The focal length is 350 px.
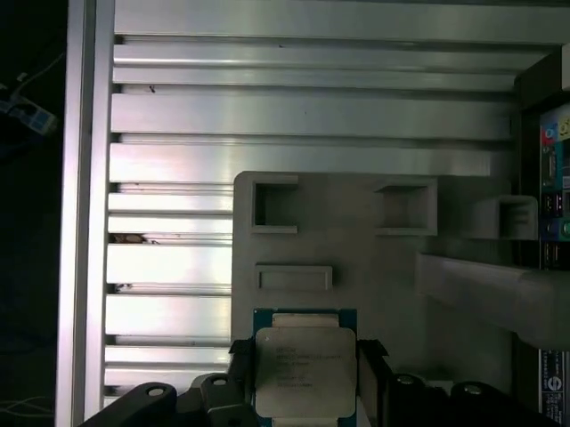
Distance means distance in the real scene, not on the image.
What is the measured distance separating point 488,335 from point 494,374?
3.0cm

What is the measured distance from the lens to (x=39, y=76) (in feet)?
3.641

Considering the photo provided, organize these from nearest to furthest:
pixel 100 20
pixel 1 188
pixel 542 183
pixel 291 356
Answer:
1. pixel 291 356
2. pixel 542 183
3. pixel 100 20
4. pixel 1 188

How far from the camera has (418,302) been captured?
0.886 ft

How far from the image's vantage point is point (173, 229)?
277 millimetres

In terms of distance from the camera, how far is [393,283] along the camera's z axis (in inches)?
10.63

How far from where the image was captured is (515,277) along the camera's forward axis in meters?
0.150

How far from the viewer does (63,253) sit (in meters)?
0.273

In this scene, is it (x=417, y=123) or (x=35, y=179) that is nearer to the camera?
(x=417, y=123)

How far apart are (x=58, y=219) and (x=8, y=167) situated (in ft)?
0.732

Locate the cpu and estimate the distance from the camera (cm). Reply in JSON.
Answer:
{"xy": [305, 372], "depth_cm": 14.3}

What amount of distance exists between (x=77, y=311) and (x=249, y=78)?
22.8cm

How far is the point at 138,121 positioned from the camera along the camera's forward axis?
0.912 ft

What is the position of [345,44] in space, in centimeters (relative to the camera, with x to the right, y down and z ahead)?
(4.8, -14.0, 28.2)

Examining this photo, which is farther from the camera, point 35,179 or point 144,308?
point 35,179

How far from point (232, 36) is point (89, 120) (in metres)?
0.133

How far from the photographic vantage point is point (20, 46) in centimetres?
111.6

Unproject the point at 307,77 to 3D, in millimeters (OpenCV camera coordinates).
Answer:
(18, -112, 280)
